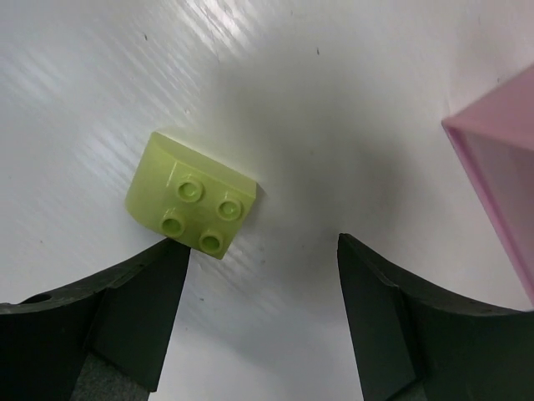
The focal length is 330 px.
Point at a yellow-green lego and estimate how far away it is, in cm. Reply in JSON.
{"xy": [186, 196], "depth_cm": 11.4}
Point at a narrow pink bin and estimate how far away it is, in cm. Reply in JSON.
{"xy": [492, 133], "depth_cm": 10.6}
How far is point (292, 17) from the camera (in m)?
0.119
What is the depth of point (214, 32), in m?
0.119
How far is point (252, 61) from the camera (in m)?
0.123
